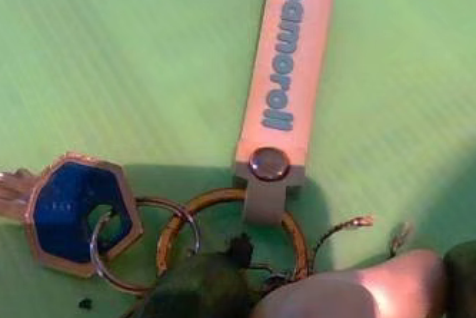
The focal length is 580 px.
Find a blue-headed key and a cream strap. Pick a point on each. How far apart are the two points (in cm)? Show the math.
Blue-headed key: at (59, 202), depth ≈ 10.7 cm
Cream strap: at (272, 146), depth ≈ 12.3 cm
Offset across the image ≈ 4.1 cm
Depth offset = 12.3 - 10.7 = 1.6 cm
Straight-line distance = √(offset across the image² + depth offset²) = √(4.1² + 1.6²) = 4.4 cm
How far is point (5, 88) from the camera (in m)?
0.13
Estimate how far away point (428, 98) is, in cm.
14.5
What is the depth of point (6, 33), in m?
0.14
